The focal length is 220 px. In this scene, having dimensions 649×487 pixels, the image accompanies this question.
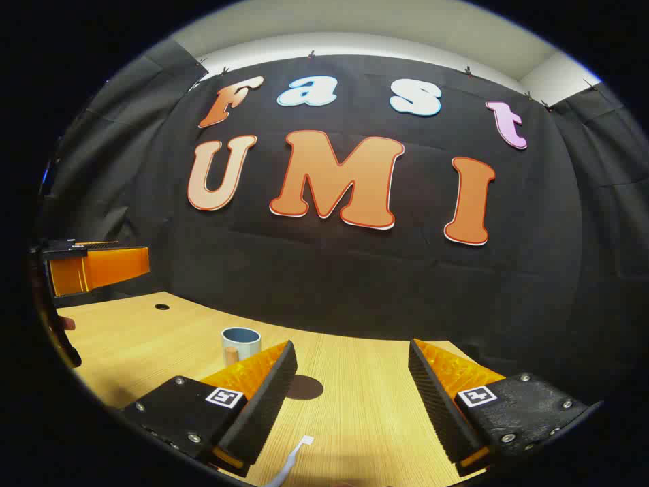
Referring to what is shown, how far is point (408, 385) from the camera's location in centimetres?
31.3

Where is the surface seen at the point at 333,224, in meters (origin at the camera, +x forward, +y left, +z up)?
(0.595, -0.024, 0.059)

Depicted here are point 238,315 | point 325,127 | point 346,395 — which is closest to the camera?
point 346,395

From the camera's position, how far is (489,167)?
0.489 meters

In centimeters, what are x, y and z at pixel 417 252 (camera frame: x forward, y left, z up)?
(55.1, -25.1, -2.6)

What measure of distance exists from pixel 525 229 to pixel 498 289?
239mm

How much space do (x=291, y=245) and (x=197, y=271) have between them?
15.17 inches

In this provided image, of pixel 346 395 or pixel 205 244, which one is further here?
pixel 205 244

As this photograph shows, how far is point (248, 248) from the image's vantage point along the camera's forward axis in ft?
2.121

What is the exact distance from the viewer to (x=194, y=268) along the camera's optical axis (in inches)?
27.15

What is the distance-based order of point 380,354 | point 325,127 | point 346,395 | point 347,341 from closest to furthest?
point 346,395 → point 380,354 → point 347,341 → point 325,127

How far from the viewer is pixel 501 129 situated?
1.535 feet

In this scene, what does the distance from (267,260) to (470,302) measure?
62.5cm

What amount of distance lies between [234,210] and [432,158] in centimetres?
62.9

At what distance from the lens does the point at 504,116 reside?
1.500ft

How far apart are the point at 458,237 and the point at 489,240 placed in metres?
0.109

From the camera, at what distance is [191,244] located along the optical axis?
0.691 metres

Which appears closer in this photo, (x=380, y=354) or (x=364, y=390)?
(x=364, y=390)

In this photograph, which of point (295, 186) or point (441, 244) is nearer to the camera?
point (441, 244)

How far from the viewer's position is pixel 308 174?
60.5cm

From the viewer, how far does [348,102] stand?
58.2 centimetres

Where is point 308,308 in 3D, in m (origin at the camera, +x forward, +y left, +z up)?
(0.609, 0.049, -0.215)

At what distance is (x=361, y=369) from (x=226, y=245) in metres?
0.565
